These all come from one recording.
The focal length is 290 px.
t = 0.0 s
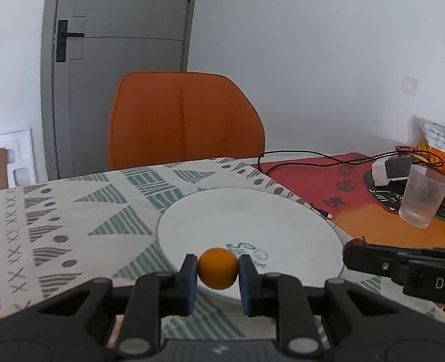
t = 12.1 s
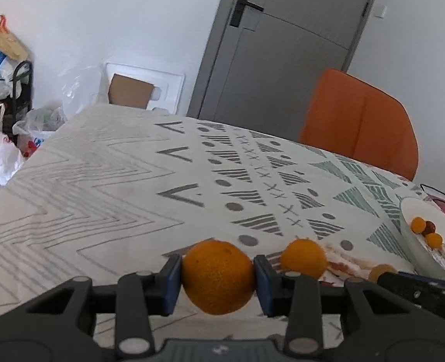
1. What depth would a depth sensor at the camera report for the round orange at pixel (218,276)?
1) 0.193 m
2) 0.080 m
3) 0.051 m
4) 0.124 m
4
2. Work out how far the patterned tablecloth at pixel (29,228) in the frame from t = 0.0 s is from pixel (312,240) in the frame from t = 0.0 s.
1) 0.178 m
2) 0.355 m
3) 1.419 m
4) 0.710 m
2
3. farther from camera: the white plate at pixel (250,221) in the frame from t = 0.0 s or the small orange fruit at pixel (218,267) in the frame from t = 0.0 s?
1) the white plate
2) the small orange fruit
1
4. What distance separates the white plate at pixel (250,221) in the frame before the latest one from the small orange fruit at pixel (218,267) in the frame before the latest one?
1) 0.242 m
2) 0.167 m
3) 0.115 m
1
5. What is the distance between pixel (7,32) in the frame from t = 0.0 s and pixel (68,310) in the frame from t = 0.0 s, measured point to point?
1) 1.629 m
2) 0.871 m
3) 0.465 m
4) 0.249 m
1
